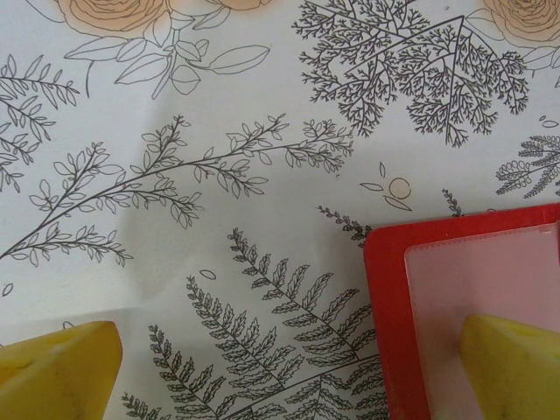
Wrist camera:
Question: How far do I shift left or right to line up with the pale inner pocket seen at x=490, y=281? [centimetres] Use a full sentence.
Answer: The side-to-side move that centers the gripper on the pale inner pocket seen at x=490, y=281 is 6.6 centimetres to the right.

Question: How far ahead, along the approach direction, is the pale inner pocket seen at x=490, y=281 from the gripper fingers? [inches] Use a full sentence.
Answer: Along the tool axis, the pale inner pocket seen at x=490, y=281 sits beyond the tool tip by 0.8 inches.

